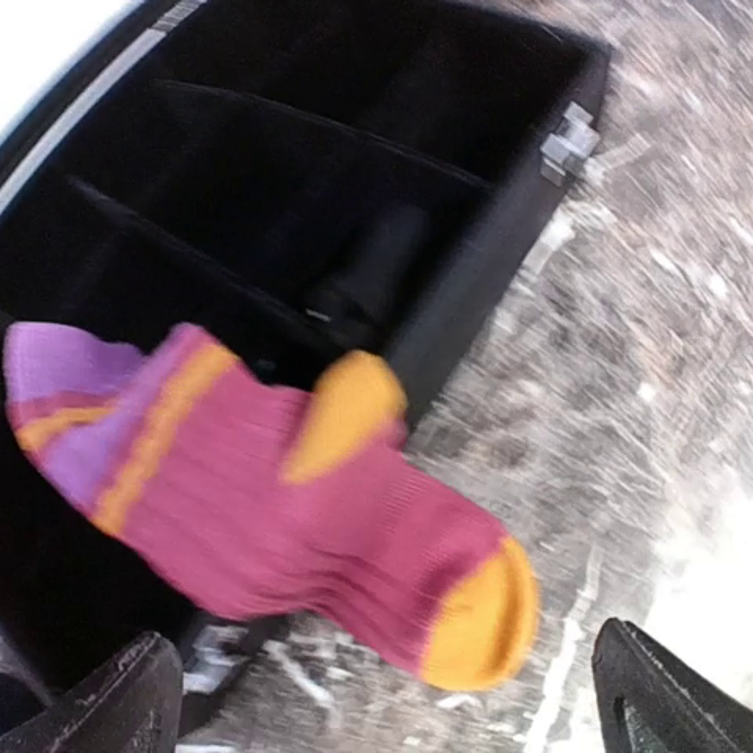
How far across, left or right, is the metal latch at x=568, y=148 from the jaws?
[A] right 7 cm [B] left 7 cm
A
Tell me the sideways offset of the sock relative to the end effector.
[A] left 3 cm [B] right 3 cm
A
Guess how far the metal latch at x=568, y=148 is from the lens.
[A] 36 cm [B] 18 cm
B
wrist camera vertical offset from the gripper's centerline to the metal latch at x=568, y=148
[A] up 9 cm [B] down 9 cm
A
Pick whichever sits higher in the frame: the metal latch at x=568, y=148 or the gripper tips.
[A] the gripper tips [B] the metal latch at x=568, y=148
B
